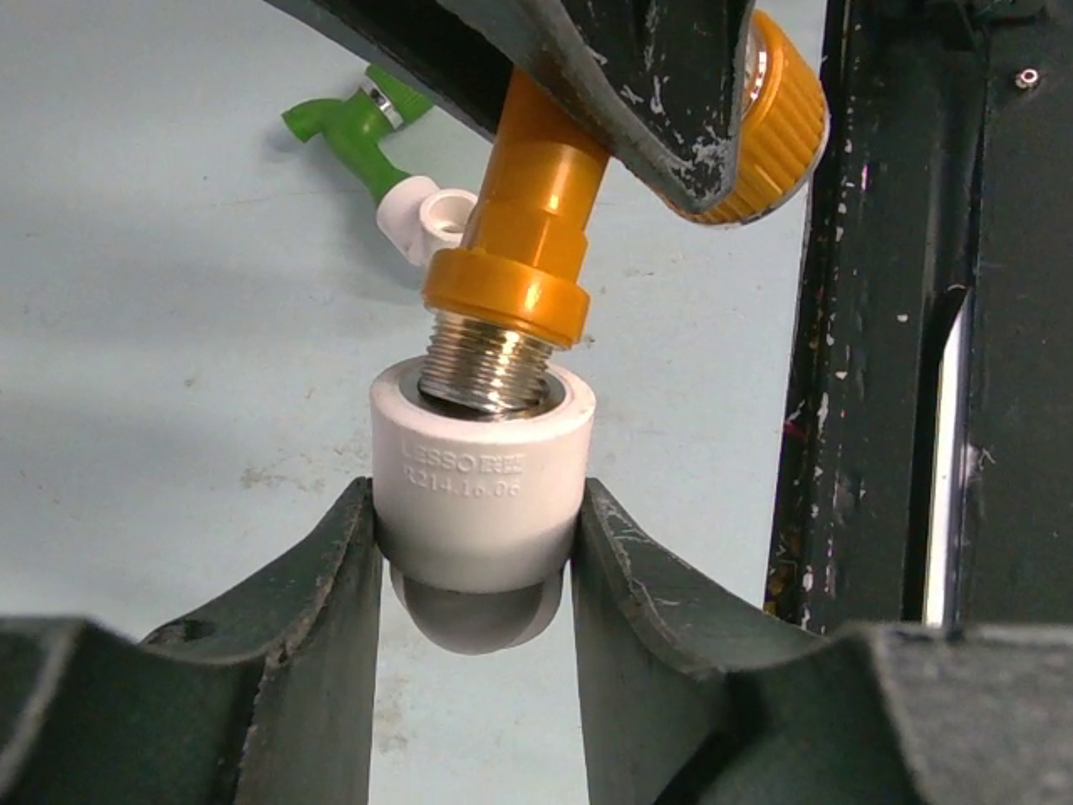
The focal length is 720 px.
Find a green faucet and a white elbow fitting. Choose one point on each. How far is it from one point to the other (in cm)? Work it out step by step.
Green faucet: at (359, 118), depth ≈ 39.1 cm
White elbow fitting: at (478, 478), depth ≈ 10.9 cm
Gap in the image plane ≈ 18.2 cm
Depth gap = 39.1 − 10.9 = 28.2 cm
Straight-line distance = √(gap in the image plane² + depth gap²) = √(18.2² + 28.2²) = 33.6 cm
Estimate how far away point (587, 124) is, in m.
0.107
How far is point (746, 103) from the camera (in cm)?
12.9
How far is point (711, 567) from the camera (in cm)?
33.0
